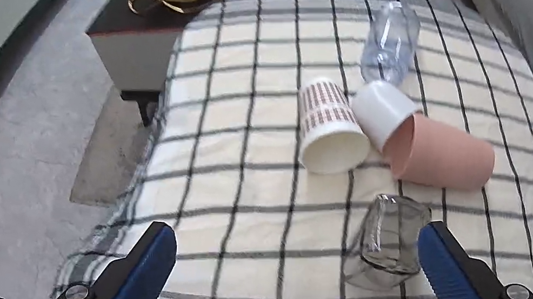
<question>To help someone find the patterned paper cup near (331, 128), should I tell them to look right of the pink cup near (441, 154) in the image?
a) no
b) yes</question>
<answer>a</answer>
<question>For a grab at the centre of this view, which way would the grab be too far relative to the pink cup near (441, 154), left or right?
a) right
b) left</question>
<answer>b</answer>
